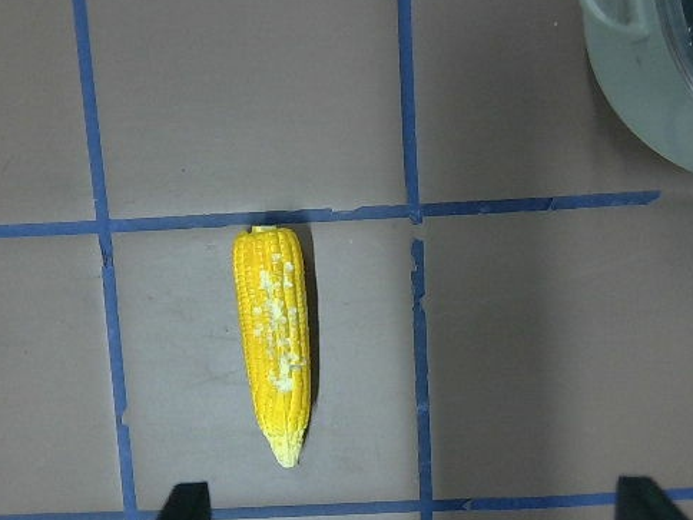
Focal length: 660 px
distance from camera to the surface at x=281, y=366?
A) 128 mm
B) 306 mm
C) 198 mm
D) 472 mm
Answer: D
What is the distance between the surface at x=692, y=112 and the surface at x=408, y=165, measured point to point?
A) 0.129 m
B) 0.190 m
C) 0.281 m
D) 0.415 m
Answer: B
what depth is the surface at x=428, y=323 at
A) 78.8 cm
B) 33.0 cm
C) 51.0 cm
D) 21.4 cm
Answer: C
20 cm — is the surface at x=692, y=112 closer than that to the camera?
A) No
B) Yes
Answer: A
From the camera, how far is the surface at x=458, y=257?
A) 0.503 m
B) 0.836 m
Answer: A
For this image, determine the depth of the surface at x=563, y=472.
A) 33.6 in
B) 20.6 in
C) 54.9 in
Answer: B
